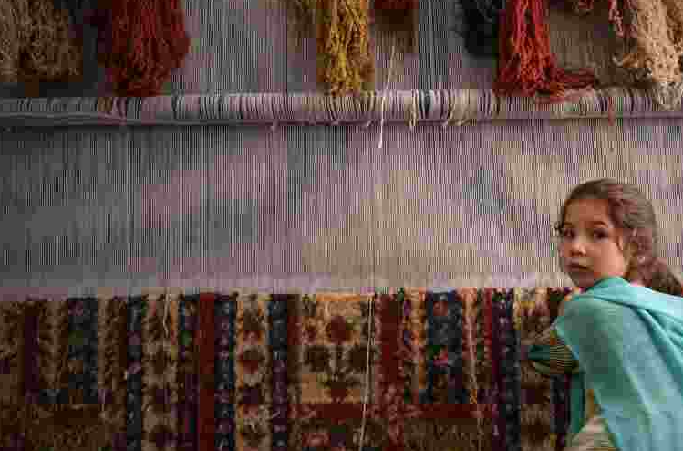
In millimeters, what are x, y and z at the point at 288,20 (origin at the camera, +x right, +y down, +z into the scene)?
(-139, -539, 1709)

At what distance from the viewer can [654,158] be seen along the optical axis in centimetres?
162

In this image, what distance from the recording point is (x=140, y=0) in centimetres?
159

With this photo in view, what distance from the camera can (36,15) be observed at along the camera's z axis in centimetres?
163

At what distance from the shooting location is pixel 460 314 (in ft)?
5.16

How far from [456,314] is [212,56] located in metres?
0.91

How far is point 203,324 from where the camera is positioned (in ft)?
5.25

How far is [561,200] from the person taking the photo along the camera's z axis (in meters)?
1.61

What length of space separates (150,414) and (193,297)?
28 cm

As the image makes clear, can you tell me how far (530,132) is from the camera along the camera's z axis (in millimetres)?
1641

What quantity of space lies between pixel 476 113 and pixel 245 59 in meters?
0.61

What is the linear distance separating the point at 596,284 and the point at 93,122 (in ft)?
4.02

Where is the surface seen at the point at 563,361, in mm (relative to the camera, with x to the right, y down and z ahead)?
(443, 272, 1295)

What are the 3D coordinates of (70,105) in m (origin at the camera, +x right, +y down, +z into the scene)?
(-0.65, -0.29, 1.60)

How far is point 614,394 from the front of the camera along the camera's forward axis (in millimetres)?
1119

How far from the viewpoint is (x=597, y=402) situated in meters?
1.14

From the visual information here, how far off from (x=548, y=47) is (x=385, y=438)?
1.01 metres

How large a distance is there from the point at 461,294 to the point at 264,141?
24.6 inches
